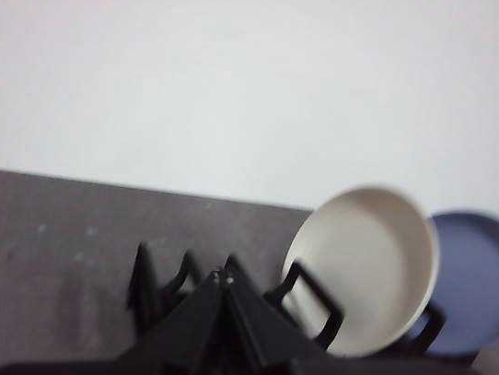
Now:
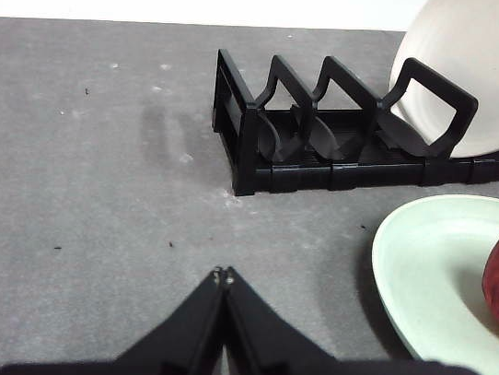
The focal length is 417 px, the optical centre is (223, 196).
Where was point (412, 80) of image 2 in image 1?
[300, 277]
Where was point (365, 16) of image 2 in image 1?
[272, 194]
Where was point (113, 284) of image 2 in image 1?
out of view
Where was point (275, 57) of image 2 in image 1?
[188, 252]
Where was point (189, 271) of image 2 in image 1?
out of view
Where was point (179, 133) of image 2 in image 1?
[93, 310]
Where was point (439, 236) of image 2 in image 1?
out of view
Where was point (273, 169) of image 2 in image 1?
hidden
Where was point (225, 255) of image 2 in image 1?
out of view
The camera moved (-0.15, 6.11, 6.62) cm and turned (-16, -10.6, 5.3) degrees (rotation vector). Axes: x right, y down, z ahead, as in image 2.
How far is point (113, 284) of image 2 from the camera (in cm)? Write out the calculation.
Same point in image 1: out of view, so can't triangulate
Estimated depth ≈ 25.3 cm
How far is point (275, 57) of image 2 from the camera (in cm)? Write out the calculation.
Same point in image 1: (188, 252)
Lens distortion: small
With the camera's turn undone = (188, 252) rotated by (16, 10.6, -5.3) degrees = (266, 134)
Disparity in y = 134 - 57 = 77 px
Pixels from centre = 134 - 196 = -62 px
Depth = (focal length * move down - pixels from centre * move ahead) / disparity = (417 * 6.11 - (-62) * 6.62) / 77 = (2547.87 - (-410.44)) / 77 = 2958.31 / 77 = 38.4 cm
